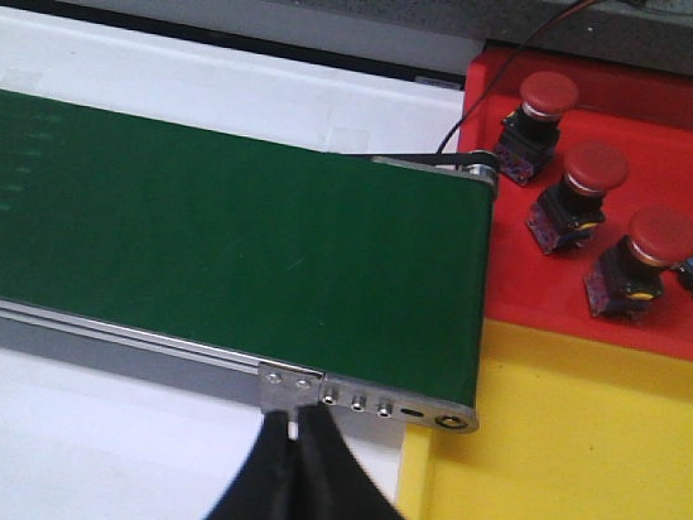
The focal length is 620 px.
Does the yellow tray at (573, 481) appear on the left or right relative to the tool tip? right
Where does the yellow tray at (573, 481) lie vertically with respect to the gripper's line of approach, according to the wrist camera? 15.6cm down
From the fingertips, how far forward (along the gripper axis) is the yellow tray at (573, 481)? 19.8cm
